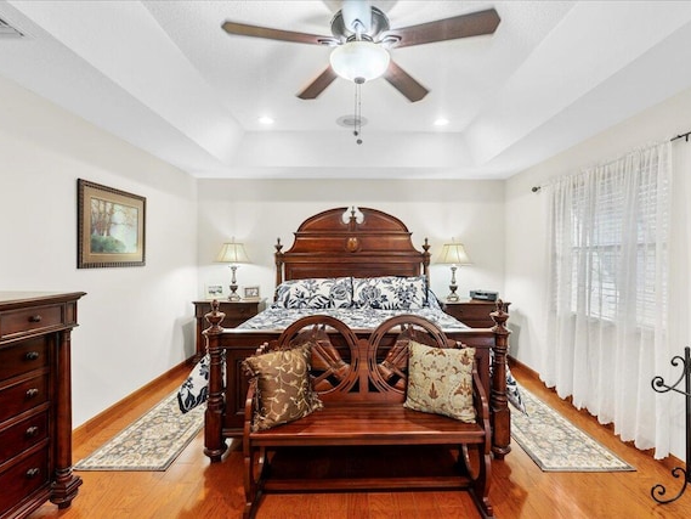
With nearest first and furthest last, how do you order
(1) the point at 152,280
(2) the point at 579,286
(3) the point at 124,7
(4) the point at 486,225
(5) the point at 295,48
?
(3) the point at 124,7, (5) the point at 295,48, (2) the point at 579,286, (1) the point at 152,280, (4) the point at 486,225

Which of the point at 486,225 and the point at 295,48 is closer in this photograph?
the point at 295,48

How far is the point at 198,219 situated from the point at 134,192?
4.23 ft

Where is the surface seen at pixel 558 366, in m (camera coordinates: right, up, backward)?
(2.00, -1.00, -3.29)

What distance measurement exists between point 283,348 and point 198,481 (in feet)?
3.04

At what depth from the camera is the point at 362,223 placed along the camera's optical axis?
4.47 metres

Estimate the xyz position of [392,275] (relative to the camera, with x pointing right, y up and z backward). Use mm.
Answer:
(593, -196, -4412)

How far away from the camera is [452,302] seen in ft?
13.6

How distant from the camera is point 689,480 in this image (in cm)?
191

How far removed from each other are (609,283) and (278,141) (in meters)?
3.43

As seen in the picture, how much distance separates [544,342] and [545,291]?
53cm

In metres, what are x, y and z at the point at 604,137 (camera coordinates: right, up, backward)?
(2.13, 1.00, -2.88)

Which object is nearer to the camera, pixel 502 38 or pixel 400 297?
pixel 502 38

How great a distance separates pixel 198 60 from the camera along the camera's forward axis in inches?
100

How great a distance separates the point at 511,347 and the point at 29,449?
178 inches

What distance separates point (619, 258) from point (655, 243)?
29cm

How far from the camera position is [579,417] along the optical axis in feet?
9.65

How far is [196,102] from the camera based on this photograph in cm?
299

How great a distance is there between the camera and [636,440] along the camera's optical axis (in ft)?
7.89

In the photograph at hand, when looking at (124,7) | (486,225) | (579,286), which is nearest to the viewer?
(124,7)

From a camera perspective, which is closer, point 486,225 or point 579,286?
point 579,286

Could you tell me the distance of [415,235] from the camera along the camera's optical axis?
4602 millimetres

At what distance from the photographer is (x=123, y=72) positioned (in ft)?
7.35
